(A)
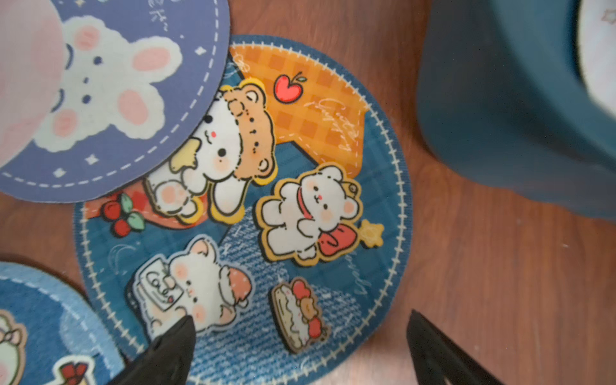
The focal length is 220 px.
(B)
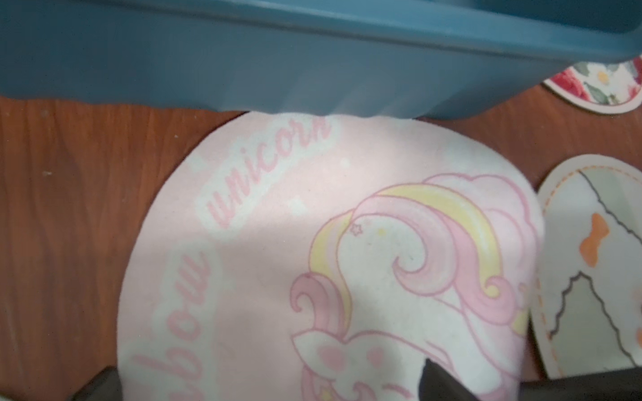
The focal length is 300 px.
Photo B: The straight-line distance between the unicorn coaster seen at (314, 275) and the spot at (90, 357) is 82 millimeters.
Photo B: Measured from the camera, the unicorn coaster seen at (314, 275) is 124 millimeters away.
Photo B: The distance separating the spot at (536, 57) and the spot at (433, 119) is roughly 54 millimeters.
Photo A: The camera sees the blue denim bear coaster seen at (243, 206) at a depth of 115 millimeters.
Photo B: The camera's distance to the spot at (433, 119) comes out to 174 millimeters.
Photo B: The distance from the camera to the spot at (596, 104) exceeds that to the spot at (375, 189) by 99 millimeters.
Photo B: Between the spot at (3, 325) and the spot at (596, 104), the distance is 346 millimeters.
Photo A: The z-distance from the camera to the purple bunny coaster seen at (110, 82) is 122 millimeters.
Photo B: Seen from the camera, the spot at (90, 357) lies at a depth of 85 millimeters.
